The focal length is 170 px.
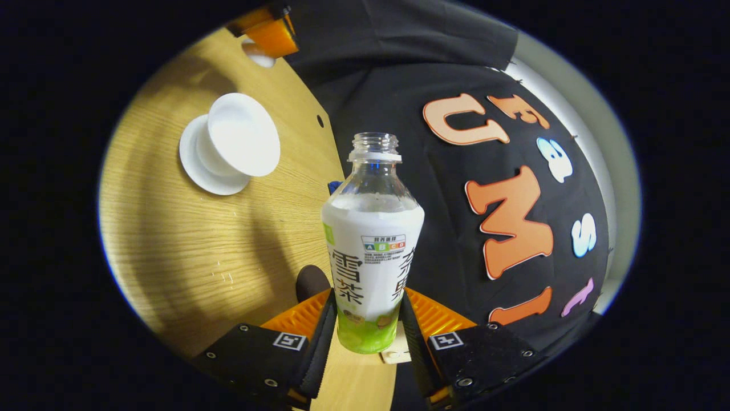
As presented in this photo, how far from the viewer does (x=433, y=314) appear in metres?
0.090

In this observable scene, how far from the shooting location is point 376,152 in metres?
0.086

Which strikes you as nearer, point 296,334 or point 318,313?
point 296,334

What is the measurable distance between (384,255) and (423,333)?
0.060 m

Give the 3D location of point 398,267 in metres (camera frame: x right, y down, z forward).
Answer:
(0.019, 0.031, 0.093)

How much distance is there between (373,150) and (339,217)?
45 mm

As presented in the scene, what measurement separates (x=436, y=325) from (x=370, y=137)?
130 millimetres

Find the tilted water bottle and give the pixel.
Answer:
(372, 245)

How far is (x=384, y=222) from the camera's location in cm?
7.9

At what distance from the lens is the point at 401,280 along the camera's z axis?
10.2cm

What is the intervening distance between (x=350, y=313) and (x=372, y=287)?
0.039 metres

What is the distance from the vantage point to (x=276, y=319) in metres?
0.079

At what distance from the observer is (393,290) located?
100 mm

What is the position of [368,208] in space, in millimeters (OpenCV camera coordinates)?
(1, -6, 81)

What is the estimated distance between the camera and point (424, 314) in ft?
0.305

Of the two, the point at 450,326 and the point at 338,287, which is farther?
the point at 338,287

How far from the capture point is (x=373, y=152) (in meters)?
0.085
